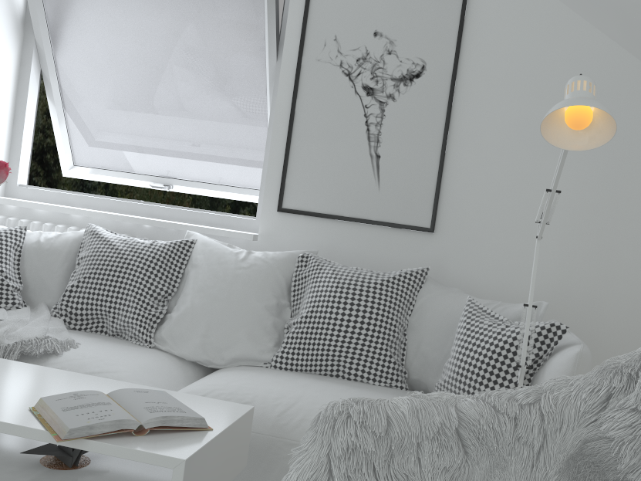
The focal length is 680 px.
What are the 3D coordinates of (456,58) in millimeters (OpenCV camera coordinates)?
(593, -794, 2974)

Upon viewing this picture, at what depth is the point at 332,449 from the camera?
1297 mm

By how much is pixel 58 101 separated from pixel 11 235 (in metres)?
1.17

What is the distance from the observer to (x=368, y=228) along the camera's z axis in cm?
307

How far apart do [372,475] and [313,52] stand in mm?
2255

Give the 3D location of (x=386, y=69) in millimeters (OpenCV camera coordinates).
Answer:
(292, -759, 3045)

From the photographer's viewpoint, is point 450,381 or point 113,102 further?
point 113,102

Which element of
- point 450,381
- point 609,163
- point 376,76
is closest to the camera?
point 450,381

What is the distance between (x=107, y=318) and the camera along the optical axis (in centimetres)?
273

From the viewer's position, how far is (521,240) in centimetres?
293

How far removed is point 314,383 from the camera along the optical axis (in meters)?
2.34

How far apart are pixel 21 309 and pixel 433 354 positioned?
162cm

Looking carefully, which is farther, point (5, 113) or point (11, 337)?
point (5, 113)

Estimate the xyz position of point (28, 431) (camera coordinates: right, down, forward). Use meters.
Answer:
(-0.60, 0.40, 1.43)

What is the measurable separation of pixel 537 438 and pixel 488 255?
170cm

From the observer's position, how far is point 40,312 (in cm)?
276

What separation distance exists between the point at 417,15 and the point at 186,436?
2.20 m

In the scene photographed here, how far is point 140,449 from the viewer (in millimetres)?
1386

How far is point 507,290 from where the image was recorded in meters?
2.94

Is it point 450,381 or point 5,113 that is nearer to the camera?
point 450,381

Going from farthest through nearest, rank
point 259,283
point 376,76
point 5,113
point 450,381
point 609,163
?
point 5,113 > point 376,76 > point 609,163 > point 259,283 > point 450,381

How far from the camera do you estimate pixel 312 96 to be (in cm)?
312

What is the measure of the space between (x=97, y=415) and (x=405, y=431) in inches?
25.5
